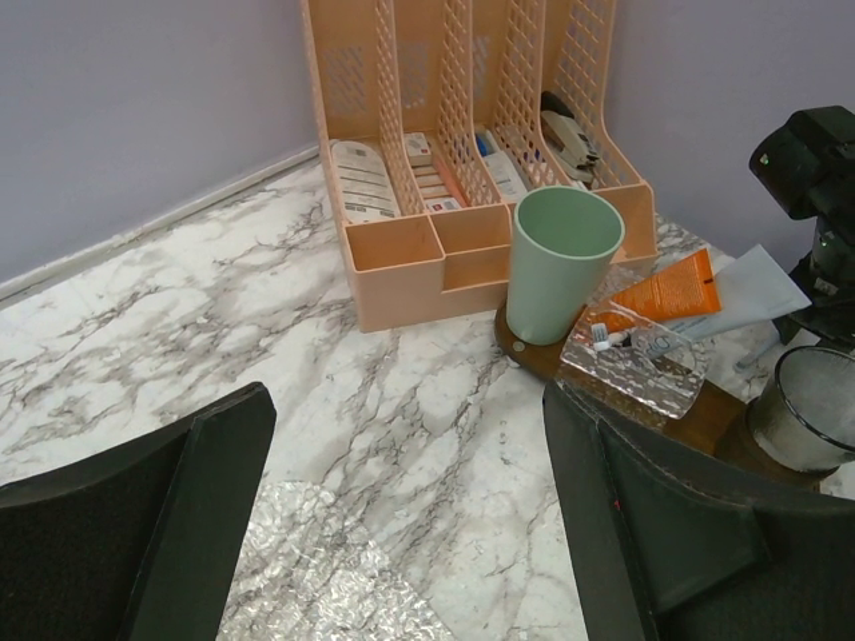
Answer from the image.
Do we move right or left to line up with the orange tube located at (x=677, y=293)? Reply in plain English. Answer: Right.
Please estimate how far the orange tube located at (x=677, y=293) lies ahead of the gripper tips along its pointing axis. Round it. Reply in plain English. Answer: The orange tube located at (x=677, y=293): 18 cm.
